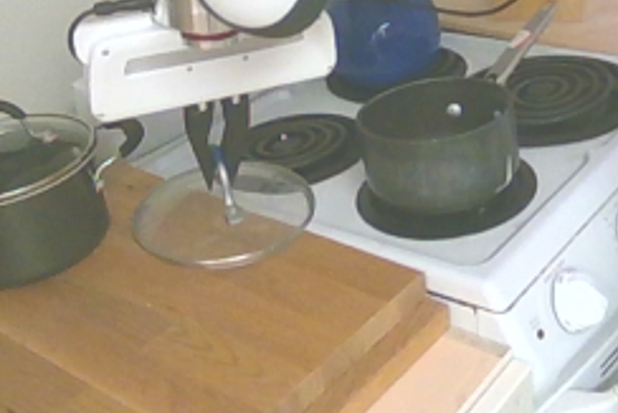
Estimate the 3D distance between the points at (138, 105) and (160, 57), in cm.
4.4
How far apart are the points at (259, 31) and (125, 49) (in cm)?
16.9
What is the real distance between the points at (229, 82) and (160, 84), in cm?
5.4
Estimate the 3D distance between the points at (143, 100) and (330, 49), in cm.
15.4
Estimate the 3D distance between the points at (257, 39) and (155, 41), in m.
0.081
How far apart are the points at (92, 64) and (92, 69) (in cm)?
0.4
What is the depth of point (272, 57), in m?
0.822
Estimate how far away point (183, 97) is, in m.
0.806
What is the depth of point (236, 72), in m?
0.815
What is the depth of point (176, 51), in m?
0.785
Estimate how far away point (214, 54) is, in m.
0.800
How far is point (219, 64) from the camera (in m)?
0.804
